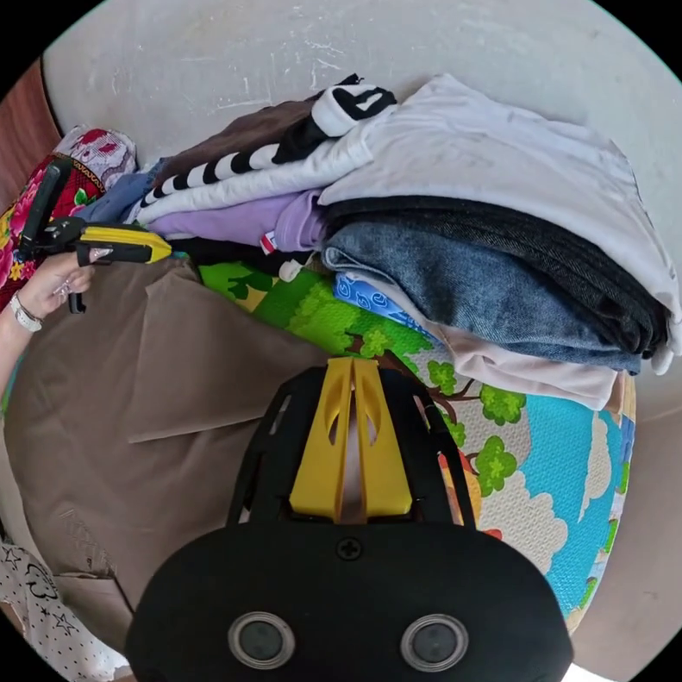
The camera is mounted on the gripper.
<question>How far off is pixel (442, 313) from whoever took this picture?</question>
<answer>From where the picture was taken, pixel (442, 313) is about 16.6 centimeters away.</answer>
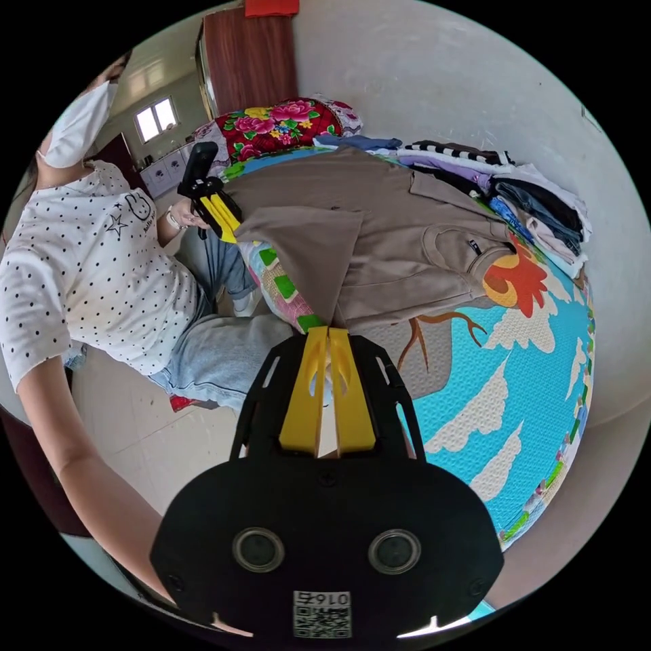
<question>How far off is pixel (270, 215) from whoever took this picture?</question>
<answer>From where the picture was taken, pixel (270, 215) is about 36.8 centimeters away.</answer>
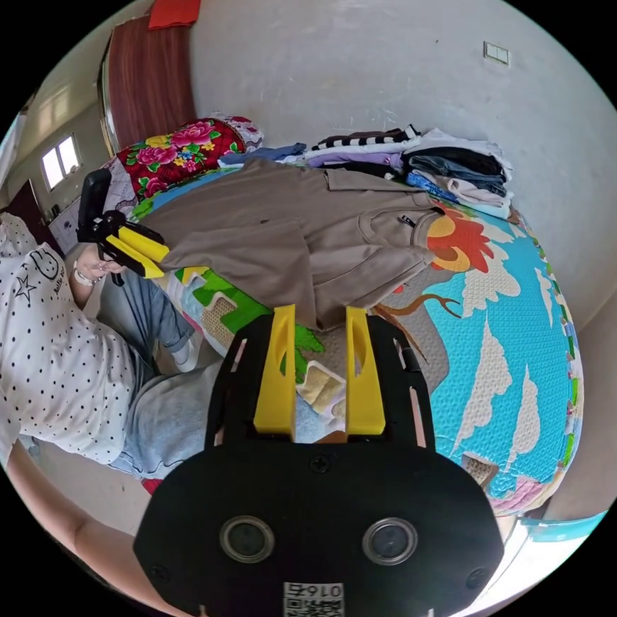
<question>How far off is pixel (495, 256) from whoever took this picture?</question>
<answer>From where the picture was taken, pixel (495, 256) is about 30.8 centimeters away.</answer>
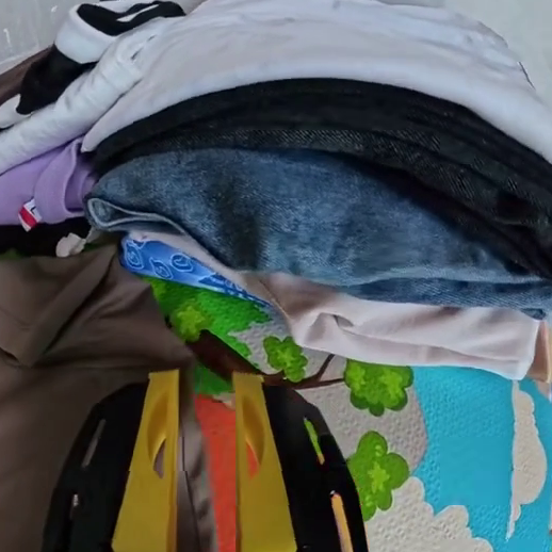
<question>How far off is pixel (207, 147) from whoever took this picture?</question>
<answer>From where the picture was taken, pixel (207, 147) is about 16.9 centimeters away.</answer>
